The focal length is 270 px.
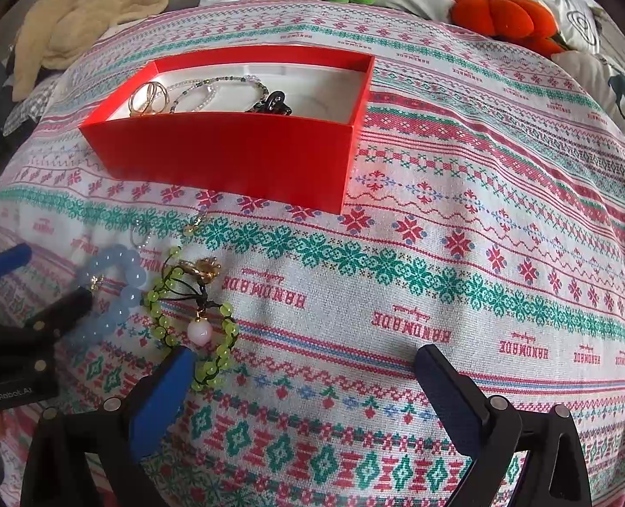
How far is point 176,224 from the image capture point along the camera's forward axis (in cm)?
13.6

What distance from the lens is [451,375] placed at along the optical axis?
2.99 inches

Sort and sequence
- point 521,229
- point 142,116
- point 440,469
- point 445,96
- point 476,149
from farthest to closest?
point 445,96, point 476,149, point 521,229, point 142,116, point 440,469

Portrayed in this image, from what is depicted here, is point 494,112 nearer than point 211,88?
No

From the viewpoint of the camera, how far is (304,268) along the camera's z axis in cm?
12.3

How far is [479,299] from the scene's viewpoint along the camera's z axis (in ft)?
0.38

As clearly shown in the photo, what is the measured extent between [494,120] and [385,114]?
0.13 m

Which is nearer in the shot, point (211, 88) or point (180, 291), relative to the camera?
point (180, 291)

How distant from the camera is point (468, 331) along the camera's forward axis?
4.25 inches

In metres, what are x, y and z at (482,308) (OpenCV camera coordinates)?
(0.087, 0.027, 0.113)

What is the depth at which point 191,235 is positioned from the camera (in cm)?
13.3

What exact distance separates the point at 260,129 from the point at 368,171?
77 millimetres

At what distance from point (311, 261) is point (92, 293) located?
13.2cm

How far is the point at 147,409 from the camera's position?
0.191 ft

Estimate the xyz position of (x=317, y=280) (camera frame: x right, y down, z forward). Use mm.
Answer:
(2, 12, 120)

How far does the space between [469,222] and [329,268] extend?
0.283ft

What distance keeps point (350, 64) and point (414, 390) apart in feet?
0.61

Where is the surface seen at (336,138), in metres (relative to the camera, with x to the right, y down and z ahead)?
(0.009, -0.045, 0.096)

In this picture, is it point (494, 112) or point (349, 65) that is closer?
point (349, 65)

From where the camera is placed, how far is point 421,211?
139 mm

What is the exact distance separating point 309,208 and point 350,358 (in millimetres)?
79

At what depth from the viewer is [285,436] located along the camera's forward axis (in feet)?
0.28

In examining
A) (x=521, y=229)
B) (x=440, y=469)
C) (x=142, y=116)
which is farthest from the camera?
(x=521, y=229)
